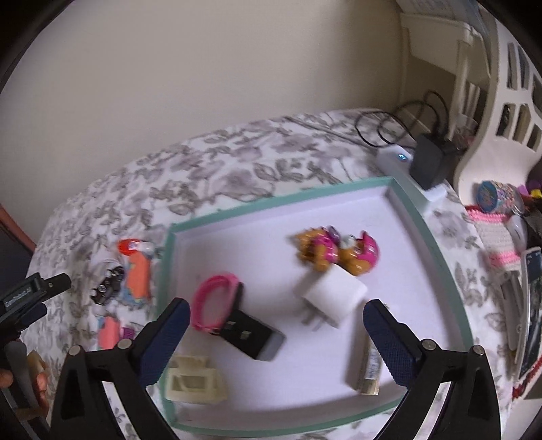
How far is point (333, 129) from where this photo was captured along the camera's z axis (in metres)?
0.35

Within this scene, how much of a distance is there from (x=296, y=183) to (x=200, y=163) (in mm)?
199

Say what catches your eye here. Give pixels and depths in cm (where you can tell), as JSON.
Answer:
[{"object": "white charger plug", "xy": [335, 296], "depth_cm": 16.3}, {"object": "white slotted basket", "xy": [501, 102]}, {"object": "green-rimmed tray", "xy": [271, 203], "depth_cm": 23.7}, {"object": "white power bank", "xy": [396, 159], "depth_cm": 24.3}, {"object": "pink band", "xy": [213, 301]}]

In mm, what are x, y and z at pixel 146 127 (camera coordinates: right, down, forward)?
(-328, -284, 402)

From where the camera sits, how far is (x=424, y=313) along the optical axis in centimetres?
16.0

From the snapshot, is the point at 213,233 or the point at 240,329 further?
the point at 213,233

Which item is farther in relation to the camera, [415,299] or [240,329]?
[415,299]

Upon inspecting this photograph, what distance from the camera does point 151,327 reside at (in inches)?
2.93

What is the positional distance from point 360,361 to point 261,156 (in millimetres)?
321

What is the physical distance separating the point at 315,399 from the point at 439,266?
0.578 ft

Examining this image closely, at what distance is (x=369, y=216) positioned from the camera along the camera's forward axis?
0.762 feet

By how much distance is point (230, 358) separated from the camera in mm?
172

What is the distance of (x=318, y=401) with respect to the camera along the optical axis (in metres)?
0.14

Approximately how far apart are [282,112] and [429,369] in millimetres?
513

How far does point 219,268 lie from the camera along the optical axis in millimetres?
227

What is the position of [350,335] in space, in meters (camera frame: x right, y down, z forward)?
(0.069, 0.088, 0.167)

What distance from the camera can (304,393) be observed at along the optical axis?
14.4 centimetres
